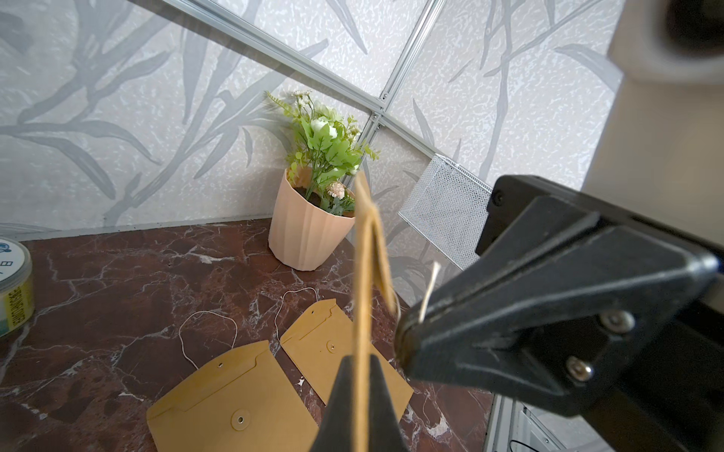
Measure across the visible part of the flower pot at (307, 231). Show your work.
Real size ≈ 16.1 cm
Edge pixels: (274, 210), (333, 250)
Size in the image = √((333 - 274)² + (250 - 210)²) = 71 px
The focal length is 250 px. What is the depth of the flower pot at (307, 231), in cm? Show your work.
Depth = focal length × real size / size in the image = 250 × 16.1 / 71 = 56.7 cm
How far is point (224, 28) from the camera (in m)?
0.395
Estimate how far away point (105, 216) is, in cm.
47.0
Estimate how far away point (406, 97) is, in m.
0.785
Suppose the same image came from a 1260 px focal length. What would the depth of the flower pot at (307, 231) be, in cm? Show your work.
Depth = focal length × real size / size in the image = 1260 × 16.1 / 71 = 285.7 cm
